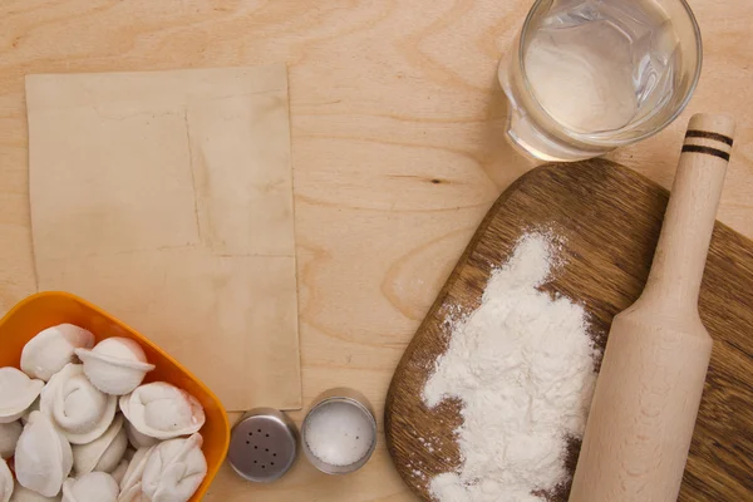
Q: What's the distance from my viewpoint to the wooden rolling pin handle located at (689, 215) (cm)? Return JSON.
A: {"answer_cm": 44.9}
Q: how far away is the shaker lid with holes located at (262, 446) from the camera in this shot
In cm, please. Return JSON.
A: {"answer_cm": 48.8}
Q: What's the depth of the raw pelmeni located at (43, 456) in this frame (cm)? Return JSON.
A: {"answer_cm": 43.4}
Q: Find the distance between the dumpling located at (163, 411) and the camera. In cm, please. Return JSON.
A: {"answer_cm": 44.3}
Q: Depth reading at the spot at pixel (182, 422) (cm)? Return JSON.
A: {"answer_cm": 44.6}
Q: What distance separates the spot at pixel (737, 358) from the camera (cm)? Return JSON.
A: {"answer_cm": 48.2}
Q: Is the separation between the spot at pixel (147, 25) and the camera under 30 centimetres? Return JSON.
A: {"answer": false}
